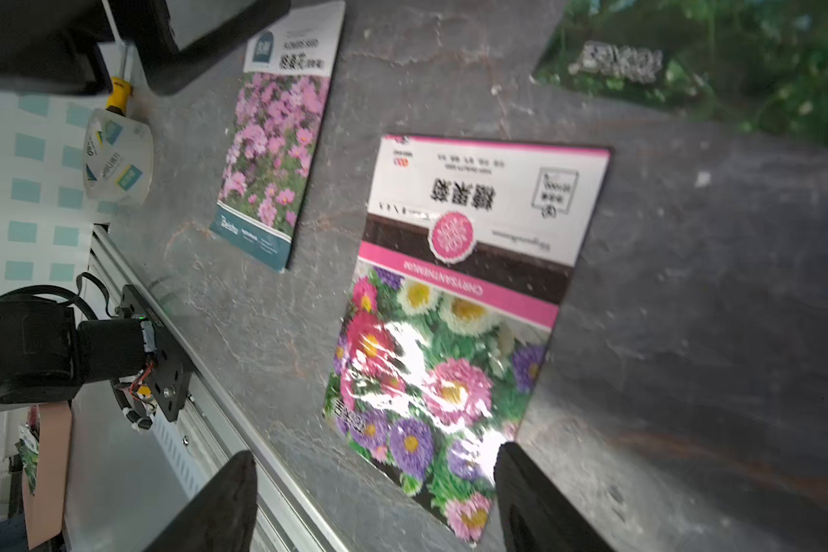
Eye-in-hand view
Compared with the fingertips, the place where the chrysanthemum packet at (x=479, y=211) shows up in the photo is higher.
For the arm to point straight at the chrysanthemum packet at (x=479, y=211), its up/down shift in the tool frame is 0.046 metres up.
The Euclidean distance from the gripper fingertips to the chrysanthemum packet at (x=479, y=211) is 0.119 metres.
